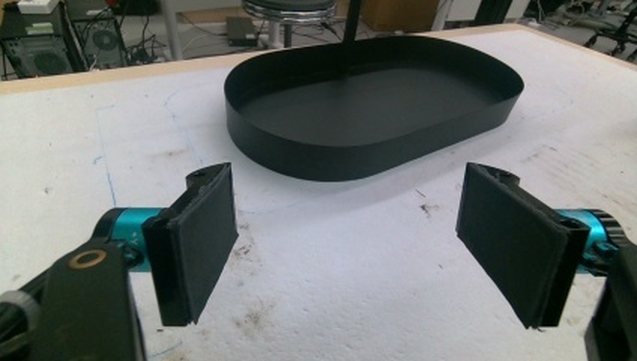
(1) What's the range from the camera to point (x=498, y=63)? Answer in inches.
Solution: 13.8
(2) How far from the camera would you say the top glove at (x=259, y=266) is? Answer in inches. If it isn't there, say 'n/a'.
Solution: n/a
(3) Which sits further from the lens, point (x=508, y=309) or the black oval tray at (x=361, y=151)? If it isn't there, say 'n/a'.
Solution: black oval tray at (x=361, y=151)
